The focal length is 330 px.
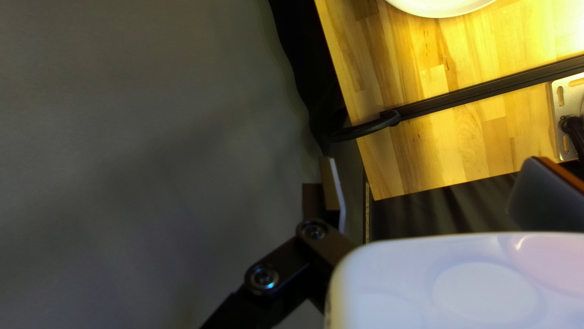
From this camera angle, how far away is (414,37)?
437mm

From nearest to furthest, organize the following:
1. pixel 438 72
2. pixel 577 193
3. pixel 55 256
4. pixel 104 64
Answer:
pixel 577 193, pixel 55 256, pixel 104 64, pixel 438 72

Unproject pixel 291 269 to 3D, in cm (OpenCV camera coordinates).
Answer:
(0.0, 3.1, 9.7)

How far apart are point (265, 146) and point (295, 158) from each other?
6.8 centimetres

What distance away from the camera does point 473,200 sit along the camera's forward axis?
0.498 metres

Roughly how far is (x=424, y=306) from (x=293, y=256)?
4.5cm

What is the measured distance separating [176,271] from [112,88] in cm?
15.3

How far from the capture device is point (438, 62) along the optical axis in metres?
0.446

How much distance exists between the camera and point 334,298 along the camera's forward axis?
0.071 meters

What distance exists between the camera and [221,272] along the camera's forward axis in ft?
1.003

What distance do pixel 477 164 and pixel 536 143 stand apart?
82 millimetres

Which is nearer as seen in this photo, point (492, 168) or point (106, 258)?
point (106, 258)

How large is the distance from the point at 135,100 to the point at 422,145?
0.405m

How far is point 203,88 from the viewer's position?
1.102 feet

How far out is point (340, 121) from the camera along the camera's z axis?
50.3cm

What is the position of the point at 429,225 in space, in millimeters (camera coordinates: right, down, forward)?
(209, 89, 492)

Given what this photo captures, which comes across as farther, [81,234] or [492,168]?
[492,168]

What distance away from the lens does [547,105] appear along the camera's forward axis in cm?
45.4

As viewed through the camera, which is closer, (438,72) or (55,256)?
(55,256)

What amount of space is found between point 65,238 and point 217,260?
0.429ft

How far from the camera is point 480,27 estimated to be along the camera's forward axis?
42.1cm

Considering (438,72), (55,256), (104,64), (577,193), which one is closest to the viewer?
(577,193)

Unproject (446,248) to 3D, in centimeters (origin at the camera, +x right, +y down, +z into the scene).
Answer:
(3.6, 1.9, 7.7)
